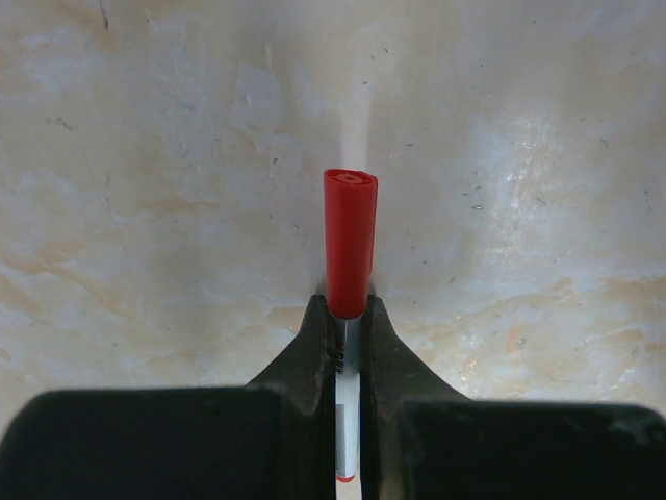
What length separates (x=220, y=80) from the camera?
11.7 centimetres

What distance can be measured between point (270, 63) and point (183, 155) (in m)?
0.04

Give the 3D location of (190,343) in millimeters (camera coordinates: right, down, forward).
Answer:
(-51, 34, 164)

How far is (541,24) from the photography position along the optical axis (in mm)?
106

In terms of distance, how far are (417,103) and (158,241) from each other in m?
0.09

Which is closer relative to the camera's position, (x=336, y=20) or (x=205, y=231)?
(x=336, y=20)

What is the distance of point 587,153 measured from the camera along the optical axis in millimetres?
122

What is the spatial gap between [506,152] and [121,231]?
0.385ft

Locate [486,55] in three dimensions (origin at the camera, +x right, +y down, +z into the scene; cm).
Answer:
(3.9, -4.9, 11.1)

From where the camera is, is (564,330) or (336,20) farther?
(564,330)

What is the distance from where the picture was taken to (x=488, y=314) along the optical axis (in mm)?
151

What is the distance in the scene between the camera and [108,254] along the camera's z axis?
0.480 feet

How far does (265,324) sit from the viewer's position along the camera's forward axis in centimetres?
15.8

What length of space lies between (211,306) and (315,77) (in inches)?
3.29

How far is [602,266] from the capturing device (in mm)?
139

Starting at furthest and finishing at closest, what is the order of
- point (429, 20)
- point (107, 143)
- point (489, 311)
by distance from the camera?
1. point (489, 311)
2. point (107, 143)
3. point (429, 20)

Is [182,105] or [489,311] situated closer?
[182,105]

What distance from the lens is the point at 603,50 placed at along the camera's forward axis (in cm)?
10.8

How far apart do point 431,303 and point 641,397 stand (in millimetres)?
97

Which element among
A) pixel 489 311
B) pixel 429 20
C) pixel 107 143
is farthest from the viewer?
pixel 489 311

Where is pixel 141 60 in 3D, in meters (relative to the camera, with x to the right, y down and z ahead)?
(-0.049, -0.048, 0.116)

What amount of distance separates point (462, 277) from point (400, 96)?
61 mm

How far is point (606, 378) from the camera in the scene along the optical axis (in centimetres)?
16.4
